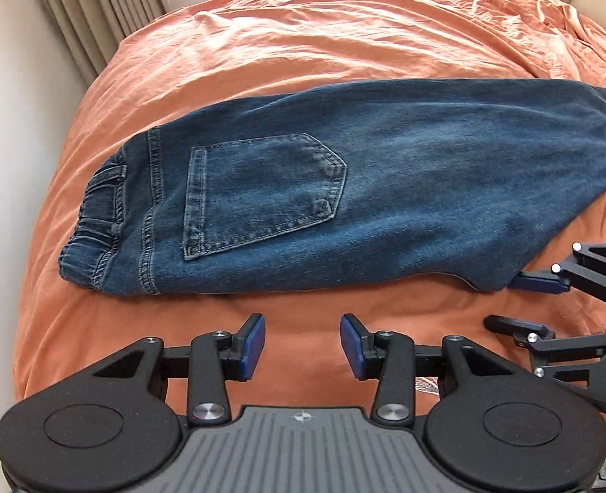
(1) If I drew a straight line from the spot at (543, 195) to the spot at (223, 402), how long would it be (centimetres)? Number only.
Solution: 32.2
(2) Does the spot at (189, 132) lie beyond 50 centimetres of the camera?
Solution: No.
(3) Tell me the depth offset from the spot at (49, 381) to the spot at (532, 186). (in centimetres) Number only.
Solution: 5.4
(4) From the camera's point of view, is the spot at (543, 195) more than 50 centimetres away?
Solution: No.
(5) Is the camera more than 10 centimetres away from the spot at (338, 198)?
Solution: Yes.
